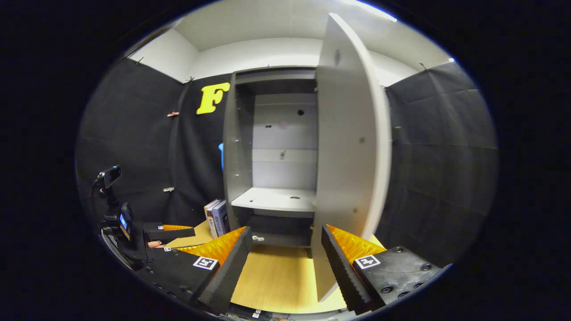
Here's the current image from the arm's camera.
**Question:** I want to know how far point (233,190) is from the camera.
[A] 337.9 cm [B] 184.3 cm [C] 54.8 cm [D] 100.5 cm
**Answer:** C

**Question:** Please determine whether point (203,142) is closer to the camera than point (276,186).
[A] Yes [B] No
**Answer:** B

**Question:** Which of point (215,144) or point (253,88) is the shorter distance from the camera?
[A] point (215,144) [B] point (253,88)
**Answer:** B

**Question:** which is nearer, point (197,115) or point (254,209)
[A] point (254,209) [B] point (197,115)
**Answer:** A

